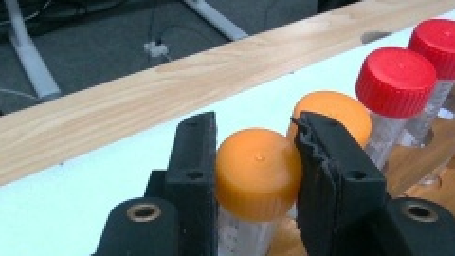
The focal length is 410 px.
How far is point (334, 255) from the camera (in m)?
0.078
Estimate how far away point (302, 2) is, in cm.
189.2
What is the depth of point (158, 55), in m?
1.487
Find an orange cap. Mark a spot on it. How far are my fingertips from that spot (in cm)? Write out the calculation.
Where the fingertips would meet: at (255, 158), depth ≈ 11.2 cm
Orange cap: at (258, 164), depth ≈ 8.9 cm
Forward = object depth − fingertip depth = 8.9 − 11.2 = -2.3 cm
Right of the fingertips ≈ -0.1 cm
Down from the fingertips ≈ 0.0 cm
Total distance = √(forward² + right² + down²) = √((-2.3)² + (-0.1)² + 0.0²) = 2.3 cm
